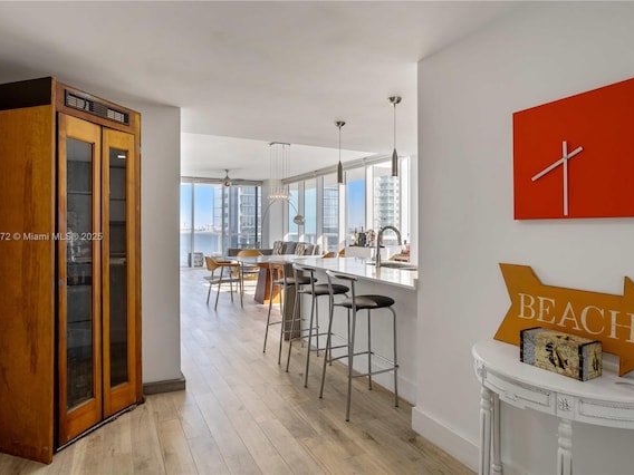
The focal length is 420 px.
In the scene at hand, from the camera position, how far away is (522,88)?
2.05 m

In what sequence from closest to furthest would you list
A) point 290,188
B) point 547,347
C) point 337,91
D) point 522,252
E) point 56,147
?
point 547,347 < point 522,252 < point 56,147 < point 337,91 < point 290,188

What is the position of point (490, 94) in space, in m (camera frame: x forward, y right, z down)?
(2.22, 0.92, -0.76)

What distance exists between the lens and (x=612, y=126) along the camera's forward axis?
166 centimetres

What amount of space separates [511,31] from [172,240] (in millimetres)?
2860

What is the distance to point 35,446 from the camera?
2.43 m

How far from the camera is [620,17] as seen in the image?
65.3 inches

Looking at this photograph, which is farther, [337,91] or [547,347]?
[337,91]

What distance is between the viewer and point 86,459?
2435 mm

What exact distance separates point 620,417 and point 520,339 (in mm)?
435

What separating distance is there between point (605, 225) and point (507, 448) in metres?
1.21

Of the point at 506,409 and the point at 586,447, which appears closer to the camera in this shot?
the point at 586,447

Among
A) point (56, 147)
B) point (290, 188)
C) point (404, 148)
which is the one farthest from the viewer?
point (290, 188)

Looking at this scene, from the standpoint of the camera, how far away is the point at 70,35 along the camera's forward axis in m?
2.30

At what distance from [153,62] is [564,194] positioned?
8.04ft

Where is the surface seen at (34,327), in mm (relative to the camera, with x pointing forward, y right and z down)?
(2469, -1663, 528)

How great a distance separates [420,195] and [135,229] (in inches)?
81.5

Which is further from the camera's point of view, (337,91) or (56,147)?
(337,91)

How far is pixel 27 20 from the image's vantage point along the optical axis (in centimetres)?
214

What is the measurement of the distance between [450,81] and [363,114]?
1.46 metres

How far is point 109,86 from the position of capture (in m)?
3.08

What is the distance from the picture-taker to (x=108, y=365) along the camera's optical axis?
9.62ft

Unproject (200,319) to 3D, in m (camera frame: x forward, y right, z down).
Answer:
(6.05, -1.68, 1.18)
